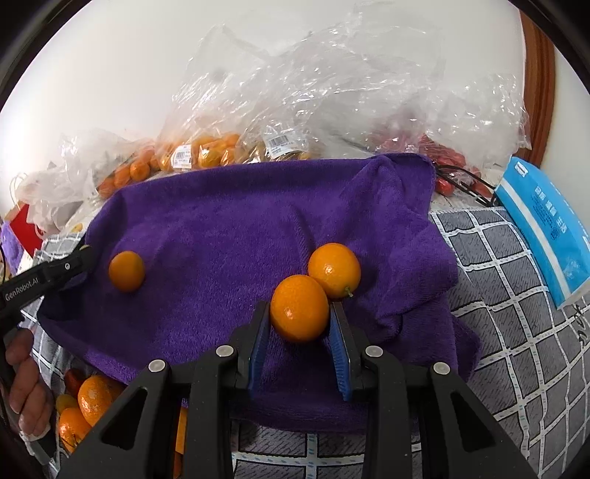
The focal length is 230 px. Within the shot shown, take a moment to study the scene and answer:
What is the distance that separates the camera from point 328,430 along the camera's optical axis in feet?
0.23

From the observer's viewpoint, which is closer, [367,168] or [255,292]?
[255,292]

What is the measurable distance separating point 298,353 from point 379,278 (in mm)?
71

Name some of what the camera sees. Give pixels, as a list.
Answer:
- blue packet (546, 236)

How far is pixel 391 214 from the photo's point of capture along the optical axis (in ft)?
0.50

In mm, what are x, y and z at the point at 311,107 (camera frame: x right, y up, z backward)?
(14, 157, -212)

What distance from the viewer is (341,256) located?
127 mm

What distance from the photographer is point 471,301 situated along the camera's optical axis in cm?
11.7

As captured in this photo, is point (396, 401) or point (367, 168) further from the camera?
point (367, 168)

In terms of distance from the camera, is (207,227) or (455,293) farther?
(207,227)

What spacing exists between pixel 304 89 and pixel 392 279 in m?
0.23

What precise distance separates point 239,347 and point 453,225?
0.20 meters

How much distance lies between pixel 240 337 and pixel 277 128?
24.3 centimetres

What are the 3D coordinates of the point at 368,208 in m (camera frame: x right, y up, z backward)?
(0.055, 0.034, -0.174)

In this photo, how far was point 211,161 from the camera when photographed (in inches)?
10.89

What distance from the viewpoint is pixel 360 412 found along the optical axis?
7.0 cm

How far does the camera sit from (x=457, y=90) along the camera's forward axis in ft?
0.79

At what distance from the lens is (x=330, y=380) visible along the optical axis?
0.343 feet
